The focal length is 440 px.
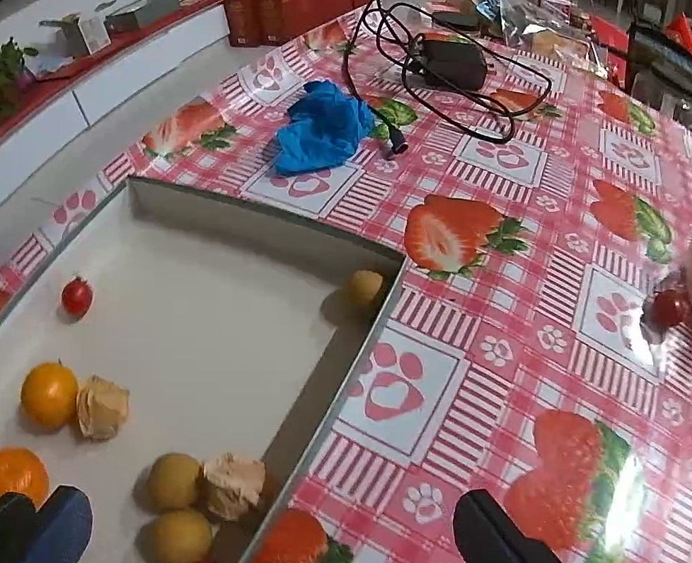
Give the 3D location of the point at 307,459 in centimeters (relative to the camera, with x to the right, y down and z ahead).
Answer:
(-1.5, 7.4, 17.2)

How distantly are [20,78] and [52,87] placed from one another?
0.491 ft

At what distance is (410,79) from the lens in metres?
0.45

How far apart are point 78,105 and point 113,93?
0.17 m

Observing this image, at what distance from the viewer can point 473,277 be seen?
26.8cm

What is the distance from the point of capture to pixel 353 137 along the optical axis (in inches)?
13.24

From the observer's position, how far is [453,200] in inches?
12.34

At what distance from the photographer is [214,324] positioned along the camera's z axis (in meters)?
0.24

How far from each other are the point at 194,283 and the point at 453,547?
210 mm

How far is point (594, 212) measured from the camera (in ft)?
1.03

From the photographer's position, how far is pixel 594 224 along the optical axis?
30.6cm

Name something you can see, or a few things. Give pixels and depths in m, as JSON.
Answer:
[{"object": "strawberry-print tablecloth", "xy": [535, 277], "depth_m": 0.268}]

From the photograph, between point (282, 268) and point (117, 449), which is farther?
point (282, 268)

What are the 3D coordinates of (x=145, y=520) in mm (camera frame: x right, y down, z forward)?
(-93, 112, 167)

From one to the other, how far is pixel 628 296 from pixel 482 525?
249 millimetres

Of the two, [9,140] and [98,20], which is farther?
[98,20]

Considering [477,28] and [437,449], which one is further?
[477,28]

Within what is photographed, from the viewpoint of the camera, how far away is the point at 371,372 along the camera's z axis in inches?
8.87
